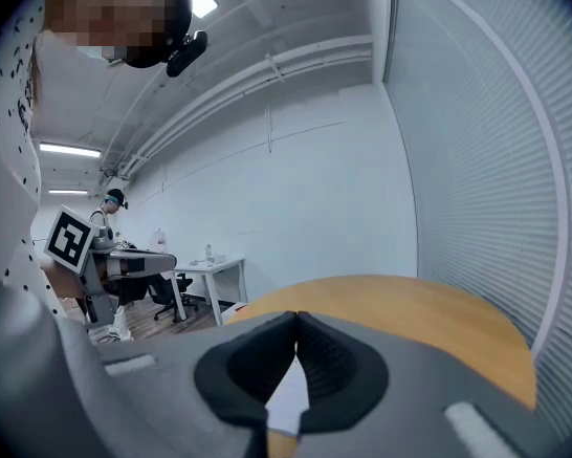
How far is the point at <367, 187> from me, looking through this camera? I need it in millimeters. approximately 1437 mm
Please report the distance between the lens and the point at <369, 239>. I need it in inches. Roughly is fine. approximately 57 in
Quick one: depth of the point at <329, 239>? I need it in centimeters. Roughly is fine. approximately 161 cm
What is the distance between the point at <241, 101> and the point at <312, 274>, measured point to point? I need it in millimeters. approximately 2670 mm
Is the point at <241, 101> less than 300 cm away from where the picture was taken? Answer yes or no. yes
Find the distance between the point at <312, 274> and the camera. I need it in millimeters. approximately 1696 mm
